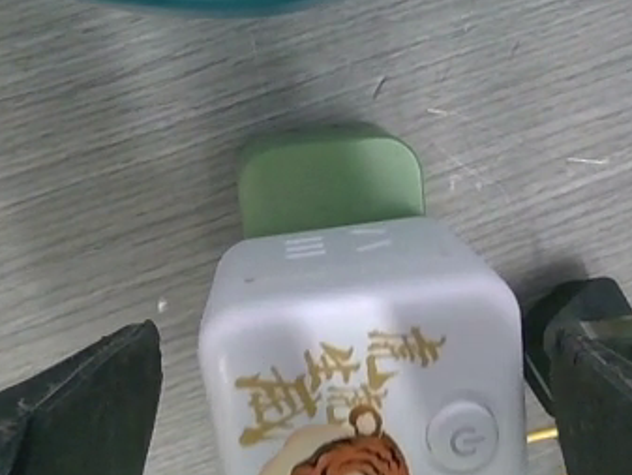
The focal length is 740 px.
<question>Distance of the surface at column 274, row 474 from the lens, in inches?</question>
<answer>About 5.0 in</answer>
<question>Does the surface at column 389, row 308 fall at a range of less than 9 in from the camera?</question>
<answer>Yes</answer>
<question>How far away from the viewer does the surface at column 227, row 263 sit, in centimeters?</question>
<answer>About 15.3 cm</answer>
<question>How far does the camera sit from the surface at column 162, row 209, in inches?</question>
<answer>About 8.0 in</answer>
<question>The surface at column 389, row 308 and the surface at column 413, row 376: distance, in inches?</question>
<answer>About 0.5 in</answer>
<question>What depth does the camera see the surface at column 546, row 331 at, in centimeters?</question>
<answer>About 19.7 cm</answer>
